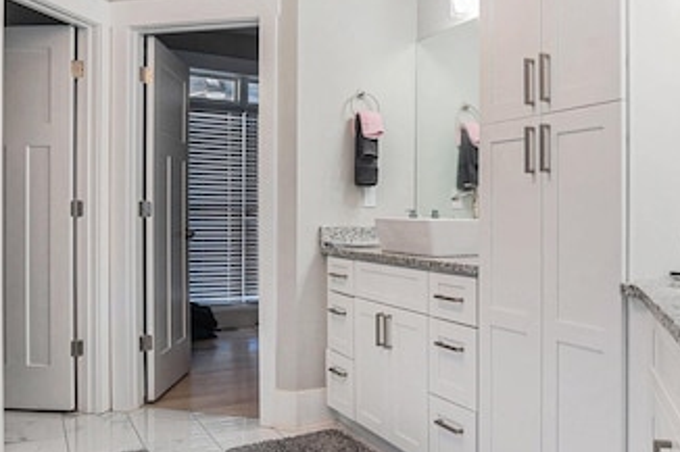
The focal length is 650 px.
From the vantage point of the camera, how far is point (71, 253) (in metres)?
3.42

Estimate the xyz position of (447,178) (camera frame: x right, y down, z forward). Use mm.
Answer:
(530, -234, 3097)

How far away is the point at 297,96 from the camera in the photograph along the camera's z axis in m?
3.17

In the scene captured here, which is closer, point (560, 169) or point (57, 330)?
point (560, 169)

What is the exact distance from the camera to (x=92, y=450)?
294 cm

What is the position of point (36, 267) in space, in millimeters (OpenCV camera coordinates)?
(-1505, 208, 3483)

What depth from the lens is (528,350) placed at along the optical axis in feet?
6.11

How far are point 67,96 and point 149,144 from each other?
0.43 meters

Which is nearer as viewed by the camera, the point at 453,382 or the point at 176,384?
the point at 453,382

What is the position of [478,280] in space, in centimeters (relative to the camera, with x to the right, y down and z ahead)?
(46, 18, 208)

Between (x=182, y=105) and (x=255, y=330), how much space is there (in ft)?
7.49

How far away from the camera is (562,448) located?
5.73 ft

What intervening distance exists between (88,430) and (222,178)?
2.87m

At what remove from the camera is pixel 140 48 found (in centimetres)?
347

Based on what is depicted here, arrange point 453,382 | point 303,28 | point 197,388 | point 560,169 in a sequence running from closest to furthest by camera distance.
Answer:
point 560,169
point 453,382
point 303,28
point 197,388

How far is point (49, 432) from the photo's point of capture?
10.5 ft

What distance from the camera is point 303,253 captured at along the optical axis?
10.5 ft

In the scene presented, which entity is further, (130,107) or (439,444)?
(130,107)

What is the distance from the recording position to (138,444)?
3005 mm

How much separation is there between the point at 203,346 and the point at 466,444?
320cm

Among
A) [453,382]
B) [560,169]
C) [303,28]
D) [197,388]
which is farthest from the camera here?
[197,388]

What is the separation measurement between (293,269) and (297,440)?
789mm

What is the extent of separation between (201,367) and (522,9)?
3.29 m
